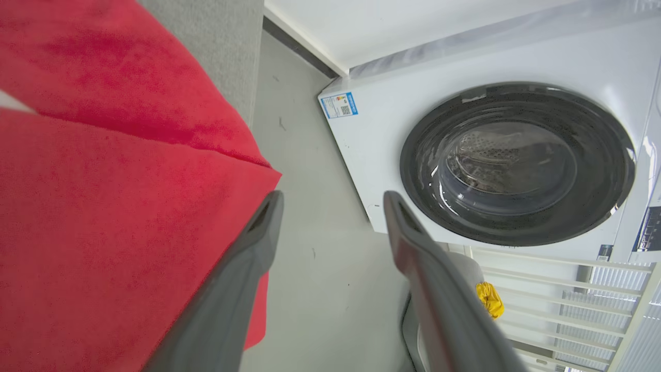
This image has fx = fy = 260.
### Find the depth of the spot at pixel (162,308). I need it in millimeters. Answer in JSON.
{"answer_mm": 135}

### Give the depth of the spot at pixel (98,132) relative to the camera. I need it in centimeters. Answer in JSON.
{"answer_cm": 10.9}

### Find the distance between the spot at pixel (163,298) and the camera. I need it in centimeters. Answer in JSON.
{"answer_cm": 13.5}

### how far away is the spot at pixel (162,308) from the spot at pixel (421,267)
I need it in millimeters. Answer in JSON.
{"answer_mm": 140}

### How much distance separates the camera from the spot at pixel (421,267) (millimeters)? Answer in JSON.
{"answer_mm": 74}

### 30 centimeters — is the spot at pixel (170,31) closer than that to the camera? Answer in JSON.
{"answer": true}

